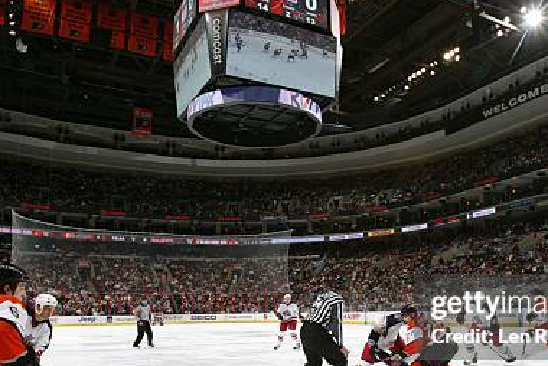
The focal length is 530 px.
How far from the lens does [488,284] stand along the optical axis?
10.5 meters

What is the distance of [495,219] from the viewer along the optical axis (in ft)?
99.5

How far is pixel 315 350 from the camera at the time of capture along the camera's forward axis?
21.1 ft

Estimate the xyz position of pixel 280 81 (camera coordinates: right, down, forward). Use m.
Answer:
(0.19, -2.52, 13.59)

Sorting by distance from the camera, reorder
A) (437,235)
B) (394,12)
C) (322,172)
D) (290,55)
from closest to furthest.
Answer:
1. (290,55)
2. (394,12)
3. (437,235)
4. (322,172)

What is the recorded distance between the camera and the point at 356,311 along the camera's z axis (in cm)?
2303

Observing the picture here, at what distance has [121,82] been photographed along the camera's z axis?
3021 centimetres

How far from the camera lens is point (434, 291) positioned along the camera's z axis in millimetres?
10994

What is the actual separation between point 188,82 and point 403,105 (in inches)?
931

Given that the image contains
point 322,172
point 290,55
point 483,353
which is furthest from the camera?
point 322,172

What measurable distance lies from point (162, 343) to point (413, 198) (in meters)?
22.0

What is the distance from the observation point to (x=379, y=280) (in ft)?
104

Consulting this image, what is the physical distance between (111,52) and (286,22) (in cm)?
1544

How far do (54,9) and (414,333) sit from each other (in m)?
16.8

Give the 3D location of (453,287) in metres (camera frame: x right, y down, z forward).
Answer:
(3.78, 2.20, 10.80)

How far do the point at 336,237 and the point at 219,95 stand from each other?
24429mm

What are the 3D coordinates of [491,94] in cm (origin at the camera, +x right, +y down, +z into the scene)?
(1280, -524, 3062)

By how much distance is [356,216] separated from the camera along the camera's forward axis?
36535 mm

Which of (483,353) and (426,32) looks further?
(426,32)

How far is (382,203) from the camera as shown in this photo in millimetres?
35560

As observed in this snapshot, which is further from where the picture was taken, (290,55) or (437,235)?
(437,235)

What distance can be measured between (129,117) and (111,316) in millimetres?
15772

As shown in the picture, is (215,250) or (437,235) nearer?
(215,250)
